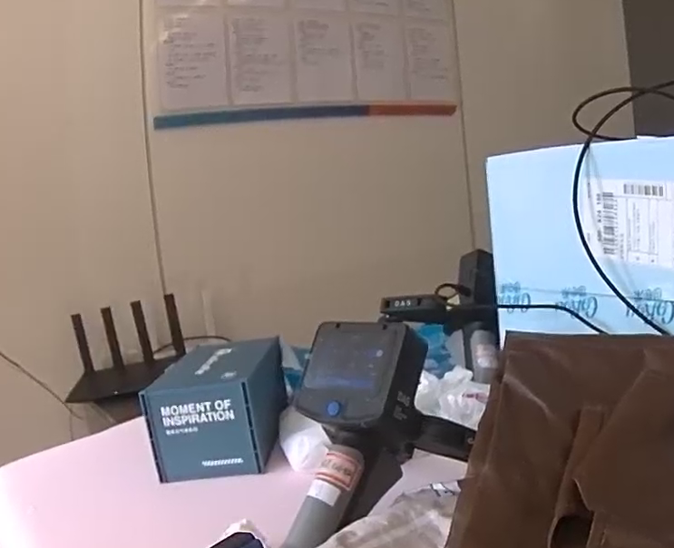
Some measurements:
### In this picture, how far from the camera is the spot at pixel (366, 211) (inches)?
85.9in

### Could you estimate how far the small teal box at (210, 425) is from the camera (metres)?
0.617m

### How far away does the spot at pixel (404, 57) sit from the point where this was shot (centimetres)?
225.5cm

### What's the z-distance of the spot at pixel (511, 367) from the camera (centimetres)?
41.8cm

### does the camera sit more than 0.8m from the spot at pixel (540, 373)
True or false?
false

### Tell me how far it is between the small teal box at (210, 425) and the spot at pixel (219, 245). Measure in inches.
52.5in

